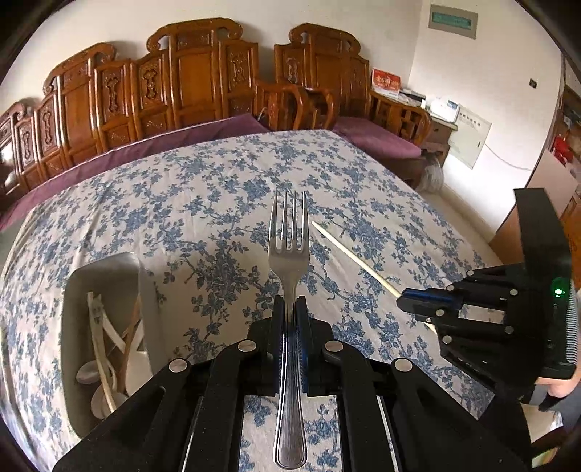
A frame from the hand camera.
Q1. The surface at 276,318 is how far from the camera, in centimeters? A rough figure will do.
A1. 10 centimeters.

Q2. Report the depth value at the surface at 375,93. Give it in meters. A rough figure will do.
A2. 1.20 meters.

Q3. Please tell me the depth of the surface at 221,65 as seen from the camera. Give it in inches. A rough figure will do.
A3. 34 inches.

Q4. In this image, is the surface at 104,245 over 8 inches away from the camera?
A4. Yep.

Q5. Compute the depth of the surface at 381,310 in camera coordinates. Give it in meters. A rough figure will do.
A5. 0.26 meters.

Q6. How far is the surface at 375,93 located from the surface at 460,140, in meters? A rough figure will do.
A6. 0.75 meters.

